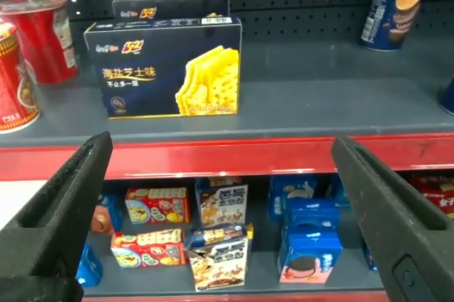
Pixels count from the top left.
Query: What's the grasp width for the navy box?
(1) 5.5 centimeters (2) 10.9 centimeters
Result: 2
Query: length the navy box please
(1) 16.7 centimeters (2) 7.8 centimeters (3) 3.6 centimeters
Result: 1
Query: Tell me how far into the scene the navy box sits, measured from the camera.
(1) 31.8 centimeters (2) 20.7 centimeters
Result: 1
